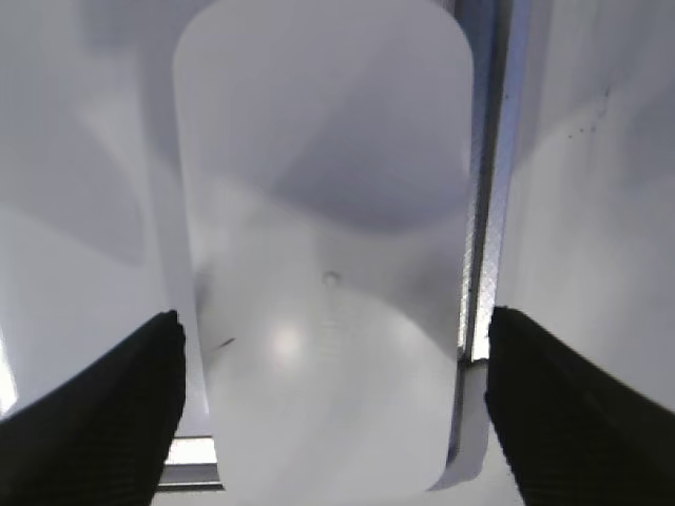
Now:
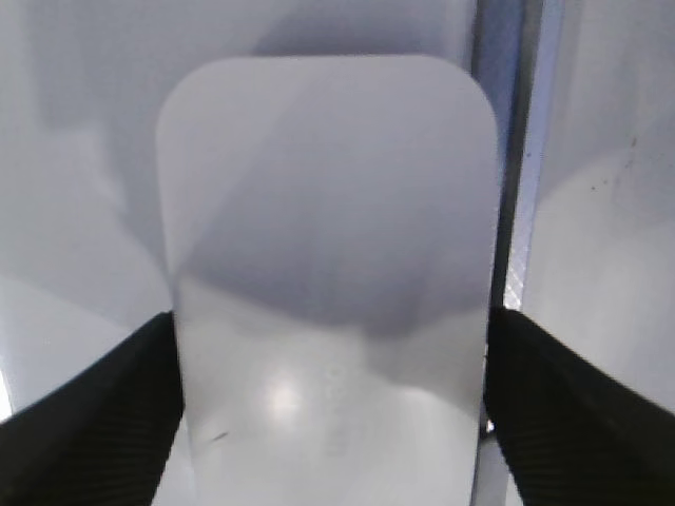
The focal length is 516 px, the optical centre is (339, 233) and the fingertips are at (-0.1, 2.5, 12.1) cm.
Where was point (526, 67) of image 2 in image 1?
[504, 15]
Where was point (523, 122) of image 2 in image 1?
[502, 66]
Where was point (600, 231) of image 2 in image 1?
[577, 181]
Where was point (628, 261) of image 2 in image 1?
[604, 212]
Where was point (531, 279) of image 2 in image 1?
[508, 237]
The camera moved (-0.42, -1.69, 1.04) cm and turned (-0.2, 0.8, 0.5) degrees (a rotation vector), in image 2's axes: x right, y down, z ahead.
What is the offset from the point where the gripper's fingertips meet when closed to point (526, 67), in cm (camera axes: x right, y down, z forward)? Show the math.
In image 1: (504, 15)
Lens distortion: small
With the camera's turn undone = (504, 15) rotated by (0.2, -0.8, -0.5) degrees = (494, 12)
Disparity in y = 12 - 67 = -55 px
Pixels from centre = 12 - 233 = -221 px
Depth = (focal length × move down - pixels from centre × move ahead) / disparity = (516 × (-1.69) - (-221) × 1.04) / (-55) = (-872.04 - (-229.84)) / (-55) = -642.2 / (-55) = 11.7 cm
Right of the camera = (x - centre x) × depth / focal length = (526 - 339) × 11.7 / 516 = 4.2 cm
Down from the camera = (y - centre y) × depth / focal length = (67 - 233) × 11.7 / 516 = -3.8 cm
From the fingertips = (right, down, depth) - fingertips = (4.2, -3.8, 11.7) - (-0.1, 2.5, 12.1) = (4.3, -6.3, -0.4) cm
Would the fingertips close on that exact spot? no
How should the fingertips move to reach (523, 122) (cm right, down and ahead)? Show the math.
In image 1: (502, 66)
Lens distortion: small
With the camera's turn undone = (502, 66) rotated by (0.2, -0.8, -0.5) degrees = (493, 63)
Disparity in y = 63 - 122 = -59 px
Pixels from centre = 63 - 233 = -170 px
Depth = (focal length × move down - pixels from centre × move ahead) / disparity = (516 × (-1.69) - (-170) × 1.04) / (-59) = (-872.04 - (-176.8)) / (-59) = -695.24 / (-59) = 11.8 cm
Right of the camera = (x - centre x) × depth / focal length = (523 - 339) × 11.8 / 516 = 4.2 cm
Down from the camera = (y - centre y) × depth / focal length = (122 - 233) × 11.8 / 516 = -2.5 cm
From the fingertips = (right, down, depth) - fingertips = (4.2, -2.5, 11.8) - (-0.1, 2.5, 12.1) = (4.3, -5.0, -0.3) cm
Would the fingertips close on that exact spot? no
